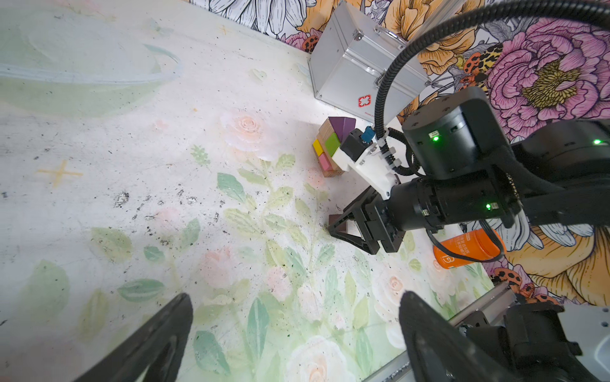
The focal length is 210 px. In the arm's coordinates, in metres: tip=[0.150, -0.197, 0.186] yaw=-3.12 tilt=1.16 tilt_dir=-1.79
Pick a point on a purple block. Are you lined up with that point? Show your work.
Purple block: at (342, 123)
Going straight down, the gripper lands at: (212, 334)
Error right in the picture ≈ 0.131 m
Error up in the picture ≈ 0.275 m
Picture right, in the arm's axes = (cos(yaw), sin(yaw)) = (cos(-3.12), sin(-3.12)) = (-1.000, -0.022)
Picture up, in the arm's axes = (-sin(yaw), cos(yaw)) = (0.022, -1.000)
Move = error right * picture right + error up * picture up = 0.131 * (-1.000, -0.022) + 0.275 * (0.022, -1.000) = (-0.125, -0.278) m
New position = tip + move = (0.150, -0.197) + (-0.125, -0.278) = (0.025, -0.475) m
Length of the move = sqrt((-0.125)^2 + (-0.278)^2) = 0.305 m
Lined up (within 0.02 m)? 0.305 >= 0.02, so no
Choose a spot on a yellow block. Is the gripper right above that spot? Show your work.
Yellow block: at (318, 149)
Going straight down, the gripper lands at: (212, 334)
Error right in the picture ≈ 0.130 m
Error up in the picture ≈ 0.279 m
Picture right, in the arm's axes = (cos(yaw), sin(yaw)) = (cos(-3.12), sin(-3.12)) = (-1.000, -0.022)
Picture up, in the arm's axes = (-sin(yaw), cos(yaw)) = (0.022, -1.000)
Move = error right * picture right + error up * picture up = 0.130 * (-1.000, -0.022) + 0.279 * (0.022, -1.000) = (-0.124, -0.282) m
New position = tip + move = (0.150, -0.197) + (-0.124, -0.282) = (0.026, -0.479) m
Length of the move = sqrt((-0.124)^2 + (-0.282)^2) = 0.308 m
Lined up (within 0.02 m)? 0.308 >= 0.02, so no
